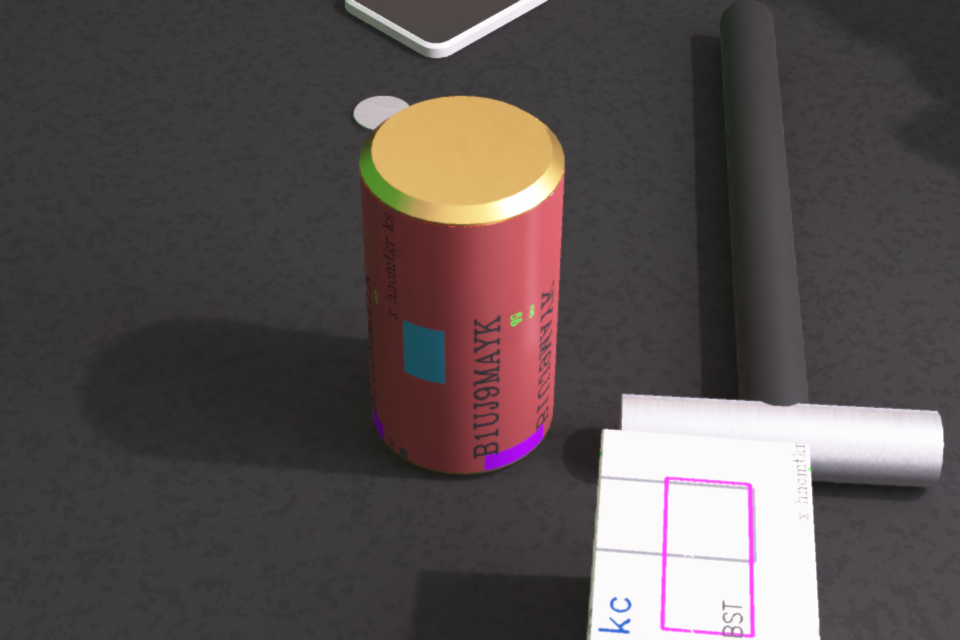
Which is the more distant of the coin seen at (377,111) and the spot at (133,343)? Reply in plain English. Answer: I'd go with the coin seen at (377,111).
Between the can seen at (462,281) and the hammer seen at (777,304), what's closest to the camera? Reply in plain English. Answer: The can is nearer the lens.
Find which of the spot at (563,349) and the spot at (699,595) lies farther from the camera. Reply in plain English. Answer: My answer is the spot at (563,349).
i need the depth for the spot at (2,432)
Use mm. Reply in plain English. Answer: Maybe 636 mm.
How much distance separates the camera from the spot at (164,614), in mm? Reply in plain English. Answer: Roughly 576 mm.
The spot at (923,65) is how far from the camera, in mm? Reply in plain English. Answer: The depth is 811 mm.
